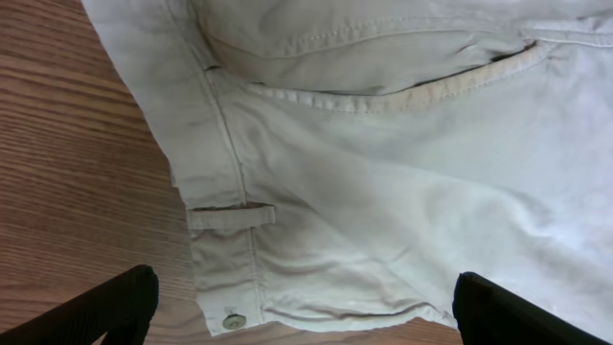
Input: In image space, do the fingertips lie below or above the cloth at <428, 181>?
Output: Below.
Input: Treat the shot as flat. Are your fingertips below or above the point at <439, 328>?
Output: Above.
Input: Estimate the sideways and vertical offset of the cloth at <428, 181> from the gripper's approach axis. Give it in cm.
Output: 9.0 centimeters to the right; 3.6 centimeters down.
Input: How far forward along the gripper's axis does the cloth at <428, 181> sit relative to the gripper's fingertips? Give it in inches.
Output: 5.3 inches.
